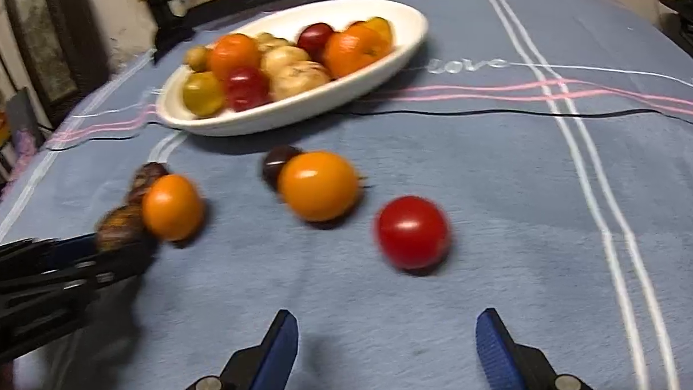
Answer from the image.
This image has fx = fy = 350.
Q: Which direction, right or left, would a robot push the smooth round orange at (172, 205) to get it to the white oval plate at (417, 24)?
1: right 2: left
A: 1
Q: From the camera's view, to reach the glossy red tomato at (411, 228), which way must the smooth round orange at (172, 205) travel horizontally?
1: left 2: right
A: 2
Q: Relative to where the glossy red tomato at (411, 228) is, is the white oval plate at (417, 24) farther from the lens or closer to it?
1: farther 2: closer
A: 1
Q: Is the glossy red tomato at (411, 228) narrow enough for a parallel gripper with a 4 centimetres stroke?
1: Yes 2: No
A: 1
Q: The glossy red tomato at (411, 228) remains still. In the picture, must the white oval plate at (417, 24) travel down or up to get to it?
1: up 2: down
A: 2
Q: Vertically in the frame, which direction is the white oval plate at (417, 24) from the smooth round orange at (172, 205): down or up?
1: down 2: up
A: 2
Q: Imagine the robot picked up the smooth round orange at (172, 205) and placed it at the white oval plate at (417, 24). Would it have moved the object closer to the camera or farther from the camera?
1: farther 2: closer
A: 1
